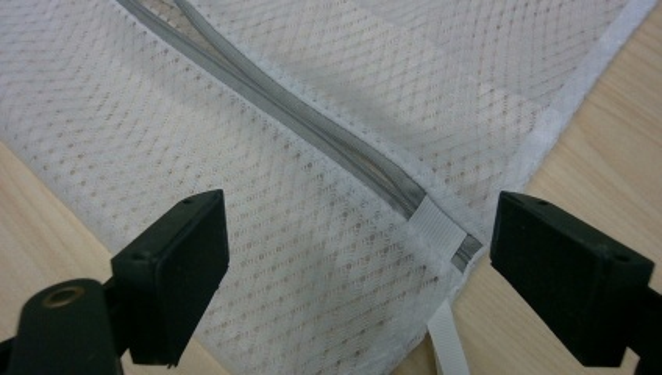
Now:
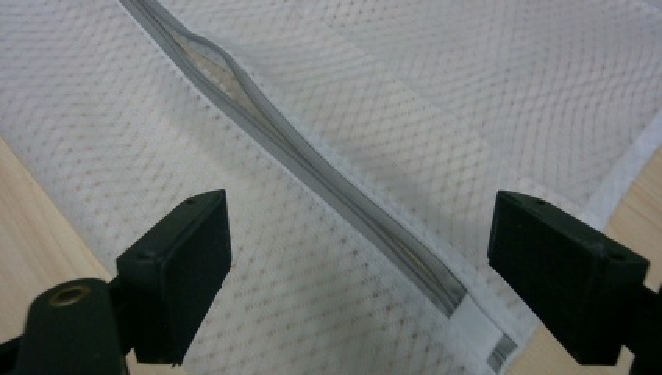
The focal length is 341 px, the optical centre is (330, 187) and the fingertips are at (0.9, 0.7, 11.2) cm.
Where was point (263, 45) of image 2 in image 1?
out of view
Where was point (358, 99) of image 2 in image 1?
[307, 22]
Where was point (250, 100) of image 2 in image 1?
[200, 34]
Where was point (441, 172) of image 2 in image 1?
[396, 85]
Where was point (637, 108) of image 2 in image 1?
[602, 6]
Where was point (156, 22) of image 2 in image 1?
out of view
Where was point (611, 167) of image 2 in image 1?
[574, 65]
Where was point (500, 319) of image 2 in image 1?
[462, 219]
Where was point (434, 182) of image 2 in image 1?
[390, 94]
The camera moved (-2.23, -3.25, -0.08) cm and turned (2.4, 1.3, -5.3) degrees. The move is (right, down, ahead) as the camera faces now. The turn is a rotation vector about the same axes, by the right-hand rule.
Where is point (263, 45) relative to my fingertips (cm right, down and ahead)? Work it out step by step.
In image 1: out of view, so can't triangulate
Depth ≈ 18.7 cm
Right of the camera = (x − centre x) × depth ÷ focal length = (263 − 330) × 18.7 ÷ 341 = -3.7 cm
Down from the camera = (y − centre y) × depth ÷ focal length = (45 − 187) × 18.7 ÷ 341 = -7.8 cm
From the fingertips = (right, down, depth) − fingertips = (-3.7, -7.8, 18.7) − (0.9, 0.7, 11.2) = (-4.6, -8.5, 7.5) cm
Between the fingers? no
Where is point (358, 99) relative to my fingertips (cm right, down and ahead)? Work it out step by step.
In image 1: (307, 22)
Lens distortion: small
With the camera's turn undone = (307, 22) rotated by (-2.4, -1.3, 5.3) degrees = (314, 37)
Shift in y = 37 − 99 = -62 px
Pixels from centre = 37 − 187 = -150 px
Depth = (focal length × move down − pixels from centre × move ahead) ÷ shift = (341 × (-3.25) − (-150) × (-0.08)) ÷ (-62) = (-1108.25 − 12) ÷ (-62) = -1120.25 ÷ (-62) = 18.1 cm
Right of the camera = (x − centre x) × depth ÷ focal length = (358 − 330) × 18.1 ÷ 341 = 1.5 cm
Down from the camera = (y − centre y) × depth ÷ focal length = (99 − 187) × 18.1 ÷ 341 = -4.7 cm
From the fingertips = (right, down, depth) − fingertips = (1.5, -4.7, 18.1) − (0.9, 0.7, 11.2) = (0.6, -5.4, 6.9) cm
Between the fingers? no
